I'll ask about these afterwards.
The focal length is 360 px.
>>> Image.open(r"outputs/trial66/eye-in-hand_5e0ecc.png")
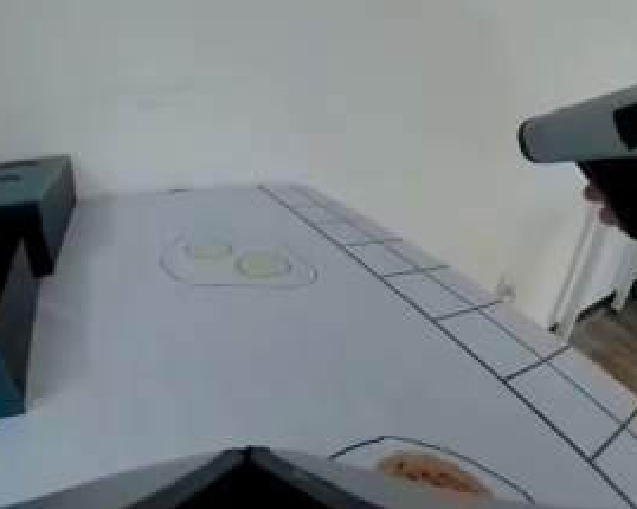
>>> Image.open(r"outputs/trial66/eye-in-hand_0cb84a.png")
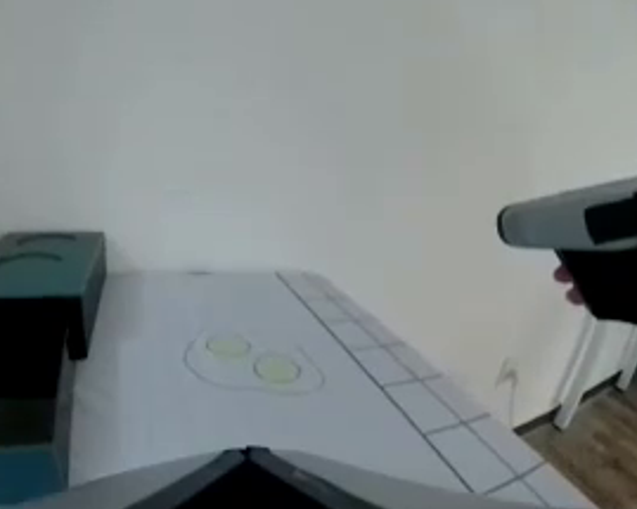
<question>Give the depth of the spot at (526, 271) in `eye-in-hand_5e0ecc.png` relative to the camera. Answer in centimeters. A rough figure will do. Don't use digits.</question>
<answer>One hundred twelve centimetres.</answer>
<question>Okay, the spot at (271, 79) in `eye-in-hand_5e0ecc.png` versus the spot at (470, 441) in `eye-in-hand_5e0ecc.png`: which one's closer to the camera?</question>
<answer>The spot at (470, 441) in `eye-in-hand_5e0ecc.png`.</answer>
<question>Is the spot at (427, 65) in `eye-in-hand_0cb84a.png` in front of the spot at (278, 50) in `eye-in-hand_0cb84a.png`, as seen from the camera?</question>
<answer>Nope.</answer>
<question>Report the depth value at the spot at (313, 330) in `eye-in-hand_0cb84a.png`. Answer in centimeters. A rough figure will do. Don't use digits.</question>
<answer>Forty-six centimetres.</answer>
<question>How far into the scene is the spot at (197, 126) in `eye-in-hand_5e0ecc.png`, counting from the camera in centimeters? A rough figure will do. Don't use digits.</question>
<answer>Fifty centimetres.</answer>
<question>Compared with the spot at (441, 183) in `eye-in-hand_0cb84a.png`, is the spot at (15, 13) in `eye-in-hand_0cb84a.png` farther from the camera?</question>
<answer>Nope.</answer>
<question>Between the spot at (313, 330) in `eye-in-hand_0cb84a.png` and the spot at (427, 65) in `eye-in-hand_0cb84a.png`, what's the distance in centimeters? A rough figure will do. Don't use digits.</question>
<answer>Fifty-six centimetres.</answer>
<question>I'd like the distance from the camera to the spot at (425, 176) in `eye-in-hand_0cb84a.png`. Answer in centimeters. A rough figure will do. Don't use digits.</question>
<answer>Seventy-three centimetres.</answer>
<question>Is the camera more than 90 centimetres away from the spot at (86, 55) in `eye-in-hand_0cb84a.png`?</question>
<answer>Nope.</answer>
